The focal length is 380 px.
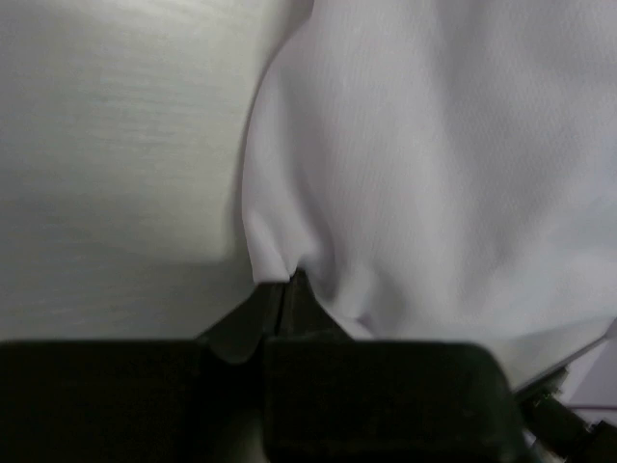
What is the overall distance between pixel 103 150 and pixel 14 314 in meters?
0.053

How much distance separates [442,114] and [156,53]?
8.2cm

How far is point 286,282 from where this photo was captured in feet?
0.414

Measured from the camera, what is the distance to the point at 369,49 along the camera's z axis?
0.348ft

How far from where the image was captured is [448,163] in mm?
119

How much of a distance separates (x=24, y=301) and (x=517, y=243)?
0.495 ft

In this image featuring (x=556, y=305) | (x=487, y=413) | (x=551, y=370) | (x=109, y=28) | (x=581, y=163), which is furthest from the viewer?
(x=551, y=370)

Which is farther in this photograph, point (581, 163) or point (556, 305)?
point (556, 305)

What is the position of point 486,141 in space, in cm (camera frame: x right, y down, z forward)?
(5.6, -2.8, 11.3)

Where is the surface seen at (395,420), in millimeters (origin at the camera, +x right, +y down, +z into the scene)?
(7, 15, 30)

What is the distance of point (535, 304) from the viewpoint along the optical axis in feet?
0.459

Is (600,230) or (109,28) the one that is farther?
(600,230)

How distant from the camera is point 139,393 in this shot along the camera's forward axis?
31 millimetres

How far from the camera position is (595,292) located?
14.0cm

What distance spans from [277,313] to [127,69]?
72 mm

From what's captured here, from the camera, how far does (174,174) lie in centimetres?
11.2

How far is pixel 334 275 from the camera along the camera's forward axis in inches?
5.43
